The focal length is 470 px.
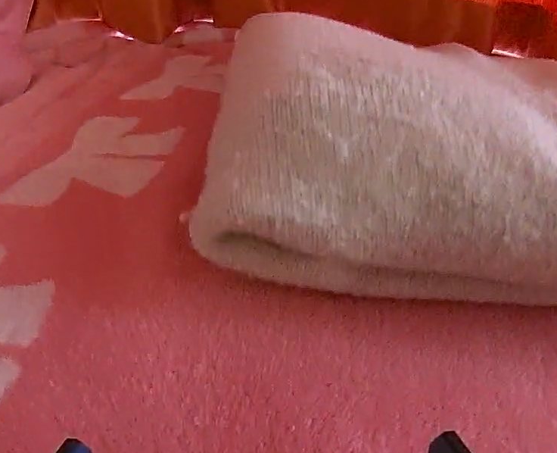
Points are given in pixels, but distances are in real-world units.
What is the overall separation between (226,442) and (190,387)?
0.075ft

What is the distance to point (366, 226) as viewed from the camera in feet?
0.497

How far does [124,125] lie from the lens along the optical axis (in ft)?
0.953

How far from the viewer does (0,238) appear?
0.195 metres

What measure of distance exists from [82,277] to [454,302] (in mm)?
150

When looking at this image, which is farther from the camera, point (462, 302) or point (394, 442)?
point (462, 302)

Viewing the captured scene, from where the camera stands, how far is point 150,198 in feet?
0.727

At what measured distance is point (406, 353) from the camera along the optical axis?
0.156 metres

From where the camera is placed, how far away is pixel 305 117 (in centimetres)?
15.5

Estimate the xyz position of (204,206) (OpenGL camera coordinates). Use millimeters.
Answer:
(-25, 7, -160)

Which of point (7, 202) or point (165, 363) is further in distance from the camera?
point (7, 202)

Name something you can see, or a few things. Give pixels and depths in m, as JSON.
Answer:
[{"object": "cloth", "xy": [441, 158], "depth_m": 0.152}]

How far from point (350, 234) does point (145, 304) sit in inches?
3.09

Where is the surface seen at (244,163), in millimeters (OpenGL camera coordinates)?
(-11, 21, -154)

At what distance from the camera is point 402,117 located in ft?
0.513

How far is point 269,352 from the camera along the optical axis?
15.3 centimetres

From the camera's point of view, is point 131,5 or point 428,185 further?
point 131,5

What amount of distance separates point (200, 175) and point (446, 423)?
167 mm
